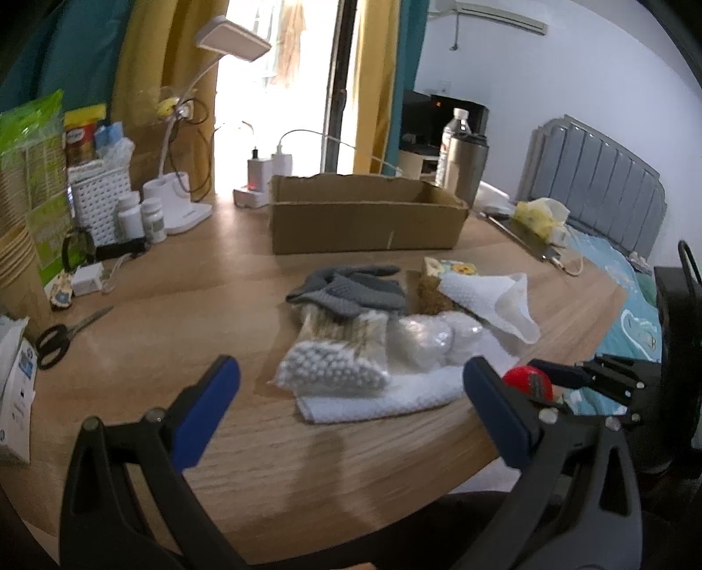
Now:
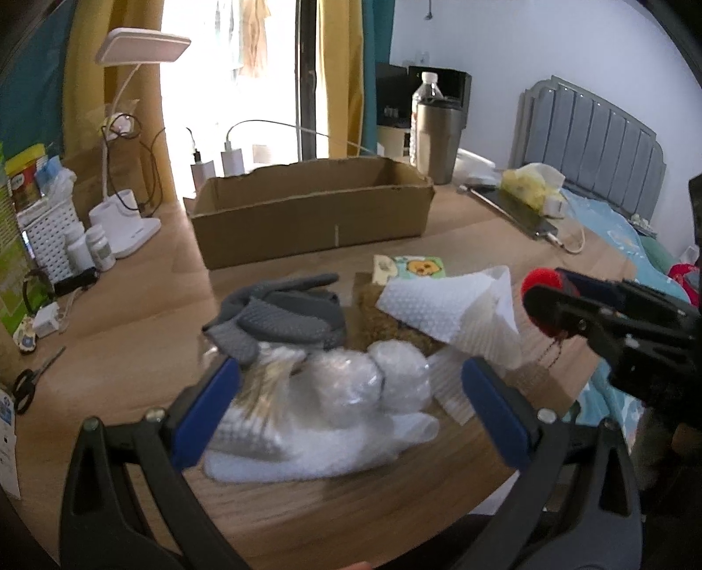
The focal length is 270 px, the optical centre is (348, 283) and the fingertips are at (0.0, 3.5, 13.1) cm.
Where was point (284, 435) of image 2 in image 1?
[387, 371]
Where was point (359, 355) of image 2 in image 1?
[433, 318]
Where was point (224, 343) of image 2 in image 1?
[328, 302]
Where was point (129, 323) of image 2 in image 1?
[193, 291]
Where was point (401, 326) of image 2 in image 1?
[454, 305]
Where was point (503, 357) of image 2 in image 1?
[526, 334]
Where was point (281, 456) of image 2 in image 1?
[382, 390]
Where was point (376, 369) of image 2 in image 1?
[449, 326]
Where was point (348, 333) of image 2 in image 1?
[408, 311]
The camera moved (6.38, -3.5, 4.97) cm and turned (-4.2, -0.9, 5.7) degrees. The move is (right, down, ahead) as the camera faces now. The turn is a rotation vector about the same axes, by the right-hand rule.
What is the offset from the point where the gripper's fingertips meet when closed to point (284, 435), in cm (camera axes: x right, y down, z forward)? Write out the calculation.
Same point in image 1: (387, 371)
Lens distortion: too large to triangulate
Depth ≈ 11.7 cm
Right of the camera ≈ -3.2 cm
Down from the camera ≈ 7.6 cm
From the fingertips = (right, down, depth) - fingertips = (-3.2, 7.6, 11.7) - (0.0, 3.5, 13.1) = (-3.2, 4.1, -1.4) cm
Would the fingertips close on that exact spot? no
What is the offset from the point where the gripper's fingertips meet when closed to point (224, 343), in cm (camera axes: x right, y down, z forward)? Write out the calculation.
Same point in image 1: (328, 302)
Lens distortion: too large to triangulate
Depth ≈ 14.7 cm
Right of the camera ≈ -7.5 cm
Down from the camera ≈ 3.6 cm
From the fingertips = (right, down, depth) - fingertips = (-7.5, 3.6, 14.7) - (0.0, 3.5, 13.1) = (-7.5, 0.1, 1.6) cm
Would the fingertips close on that exact spot? no
